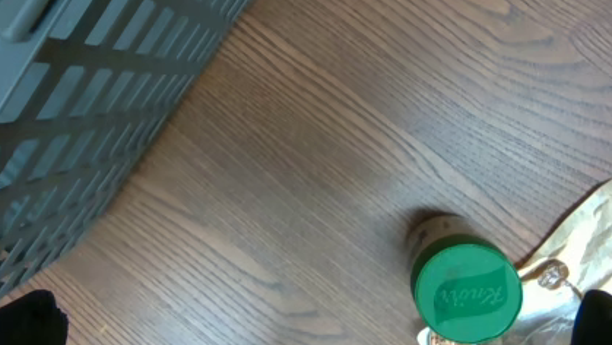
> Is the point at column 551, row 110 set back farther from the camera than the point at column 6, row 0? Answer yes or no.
yes
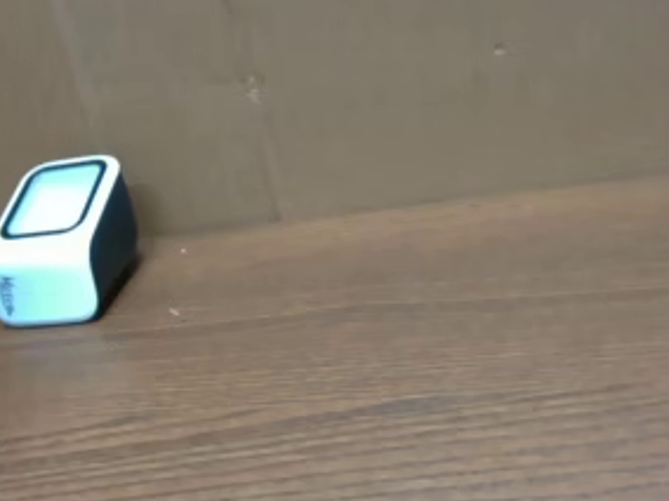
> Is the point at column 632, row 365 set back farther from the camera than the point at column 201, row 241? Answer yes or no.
no
